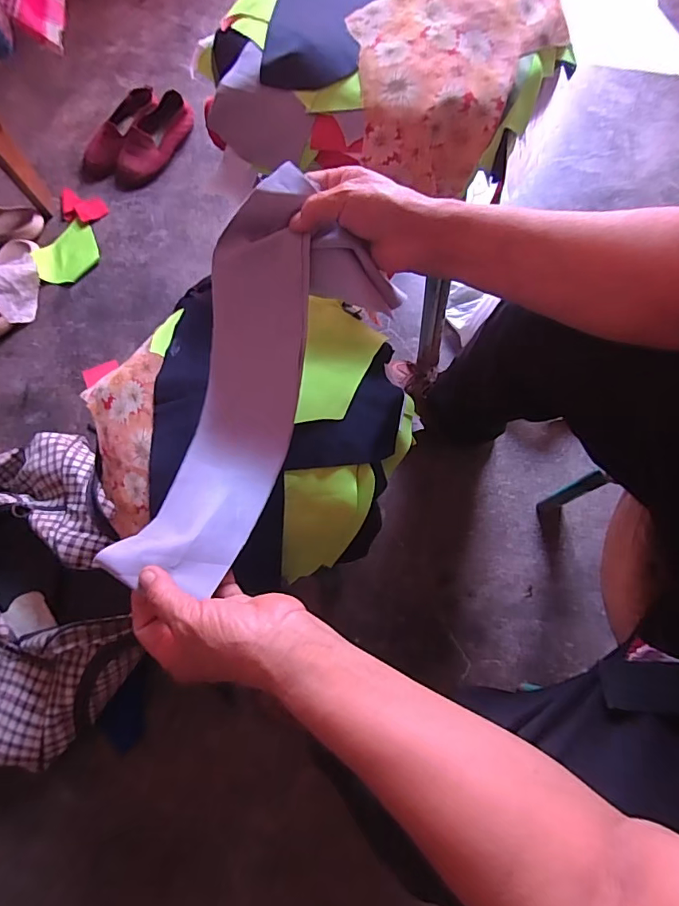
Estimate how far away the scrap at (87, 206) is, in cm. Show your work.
Edges: (60, 199), (108, 214)
Real span ≈ 10.4 cm
Span in pixels = sqrt((108 - 60)^2 + (214 - 199)^2) = 50 px
Focal length ≈ 480 px
Distance from the camera = focal length * real span / span in pixels = 480 * 10.4 / 50 = 99.8 cm
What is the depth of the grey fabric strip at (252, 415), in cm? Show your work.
Edges: (285, 163), (285, 588)
Real span ≈ 34.9 cm
Span in pixels = 588 - 163 = 425 px
Distance from the camera = focal length * real span / span in pixels = 480 * 34.9 / 425 = 39.4 cm
